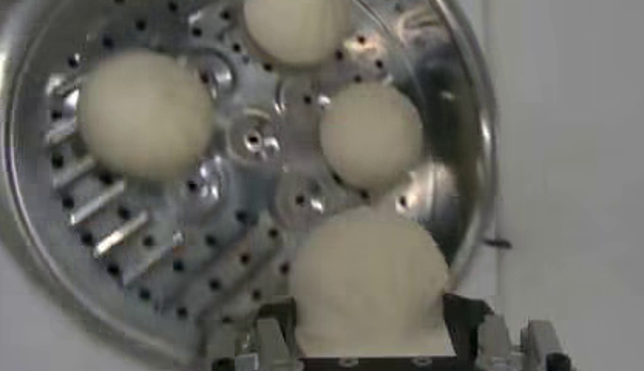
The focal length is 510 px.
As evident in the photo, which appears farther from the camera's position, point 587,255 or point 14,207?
point 587,255

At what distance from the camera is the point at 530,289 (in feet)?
1.689

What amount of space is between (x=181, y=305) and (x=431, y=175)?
18.1cm

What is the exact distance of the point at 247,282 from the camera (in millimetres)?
331

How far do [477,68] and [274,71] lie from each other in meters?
0.139

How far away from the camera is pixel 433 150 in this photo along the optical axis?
34.6cm

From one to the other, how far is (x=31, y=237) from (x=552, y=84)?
0.470m

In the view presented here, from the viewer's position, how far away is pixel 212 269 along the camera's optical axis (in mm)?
325

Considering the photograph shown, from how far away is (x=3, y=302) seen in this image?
1.362 ft

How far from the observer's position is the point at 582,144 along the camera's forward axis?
46.5 centimetres

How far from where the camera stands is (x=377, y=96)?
330 mm

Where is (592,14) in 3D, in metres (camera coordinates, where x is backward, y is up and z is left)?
(-0.473, 0.163, -0.258)

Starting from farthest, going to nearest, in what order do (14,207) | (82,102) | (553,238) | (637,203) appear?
(553,238) > (637,203) > (82,102) > (14,207)

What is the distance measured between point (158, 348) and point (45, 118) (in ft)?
0.487

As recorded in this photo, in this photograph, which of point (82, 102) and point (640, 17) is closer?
point (82, 102)

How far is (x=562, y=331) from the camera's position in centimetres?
46.7

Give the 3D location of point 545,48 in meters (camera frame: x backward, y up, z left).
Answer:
(-0.524, 0.143, -0.235)

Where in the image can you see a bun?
(368, 275)
